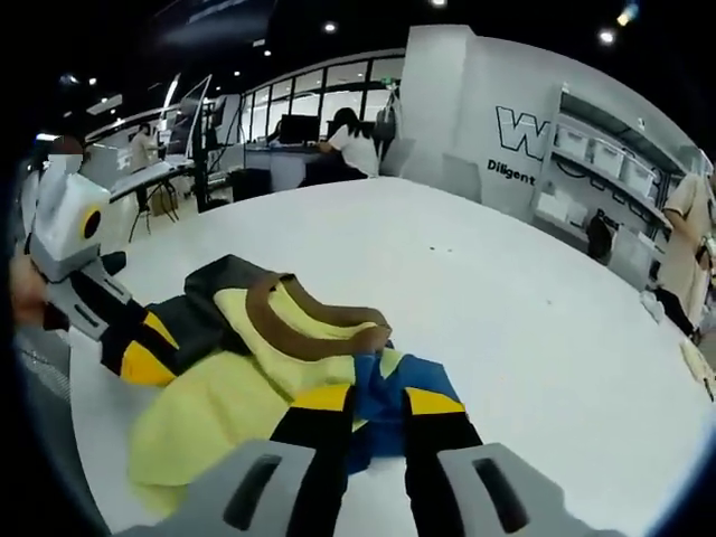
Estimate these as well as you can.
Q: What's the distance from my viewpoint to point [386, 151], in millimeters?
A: The depth is 2097 mm.
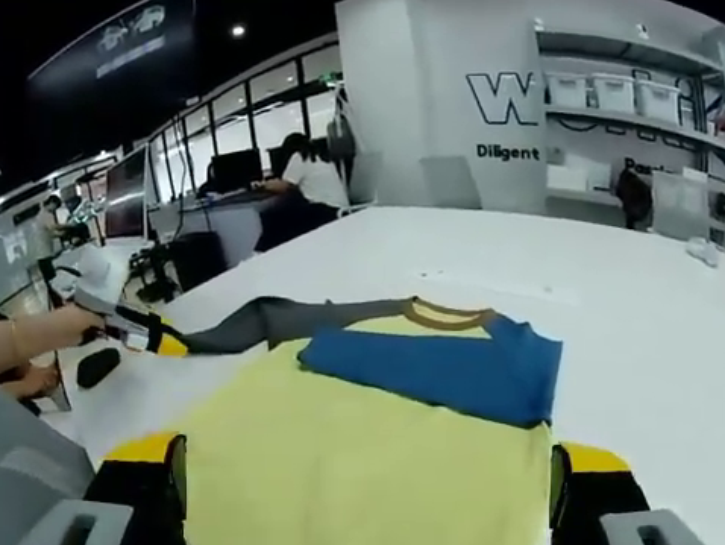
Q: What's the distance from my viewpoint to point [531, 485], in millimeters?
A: The depth is 185 mm.
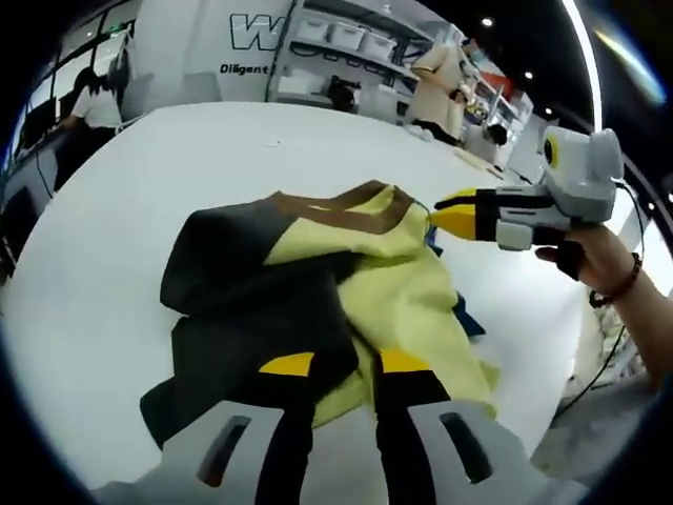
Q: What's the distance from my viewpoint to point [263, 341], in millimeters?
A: The depth is 109 mm.
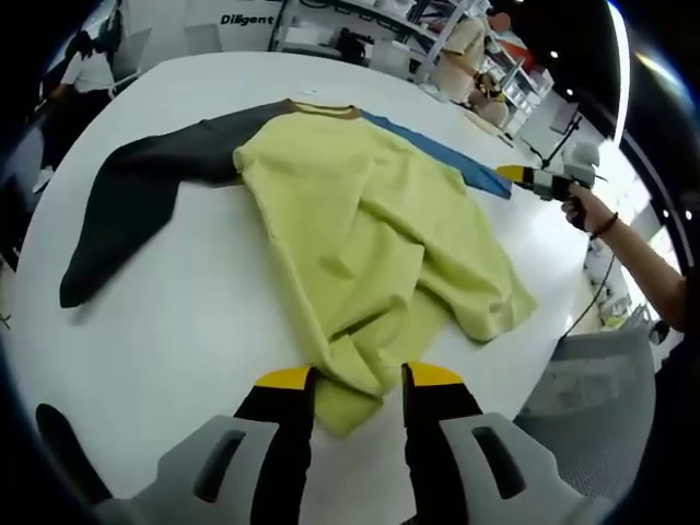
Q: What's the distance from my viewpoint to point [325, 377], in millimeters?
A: The depth is 124 mm.
